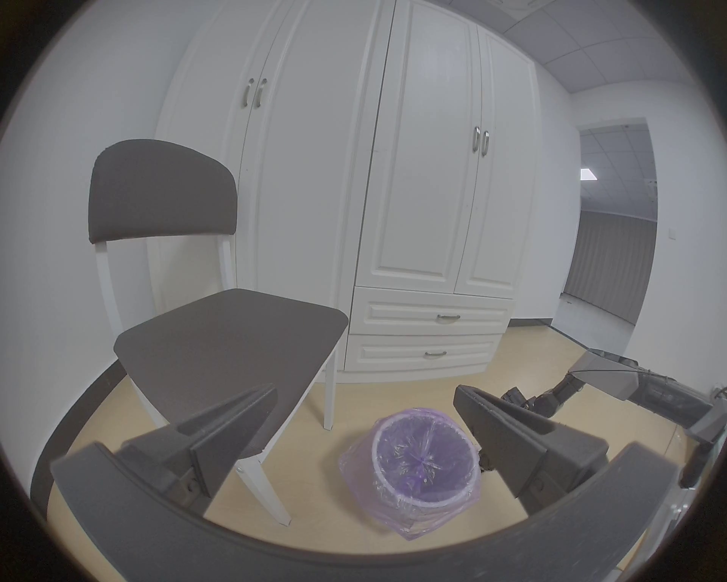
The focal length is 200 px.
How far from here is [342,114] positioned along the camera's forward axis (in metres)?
0.47

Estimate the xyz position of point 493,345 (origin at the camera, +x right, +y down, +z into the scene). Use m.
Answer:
(0.674, 0.278, 0.887)

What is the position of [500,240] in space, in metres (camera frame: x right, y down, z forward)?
(0.574, -0.217, 0.704)

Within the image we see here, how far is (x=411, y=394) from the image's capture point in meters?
0.79

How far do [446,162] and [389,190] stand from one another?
241 mm

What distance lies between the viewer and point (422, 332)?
2.530 feet

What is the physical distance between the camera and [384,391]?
0.79m

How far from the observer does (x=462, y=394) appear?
7.9cm

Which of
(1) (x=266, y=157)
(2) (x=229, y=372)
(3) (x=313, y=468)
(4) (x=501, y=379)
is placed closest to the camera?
(2) (x=229, y=372)

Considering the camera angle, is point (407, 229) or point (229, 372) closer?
point (229, 372)

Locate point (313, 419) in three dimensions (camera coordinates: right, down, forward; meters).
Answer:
(-0.178, 0.452, 0.609)

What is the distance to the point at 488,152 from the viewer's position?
577mm

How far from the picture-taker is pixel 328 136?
0.49 meters

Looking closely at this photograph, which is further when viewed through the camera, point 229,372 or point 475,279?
point 475,279

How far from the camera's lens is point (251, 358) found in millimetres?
255

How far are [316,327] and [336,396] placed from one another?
50.2 centimetres

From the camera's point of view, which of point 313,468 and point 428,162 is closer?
point 313,468

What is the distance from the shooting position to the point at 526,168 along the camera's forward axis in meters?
0.61

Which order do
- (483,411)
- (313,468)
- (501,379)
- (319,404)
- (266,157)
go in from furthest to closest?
(501,379), (319,404), (266,157), (313,468), (483,411)

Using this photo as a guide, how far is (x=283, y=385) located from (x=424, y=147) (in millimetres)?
744

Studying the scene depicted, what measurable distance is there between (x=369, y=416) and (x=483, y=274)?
726 mm

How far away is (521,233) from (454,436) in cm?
84.8

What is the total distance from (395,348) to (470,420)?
73.8cm
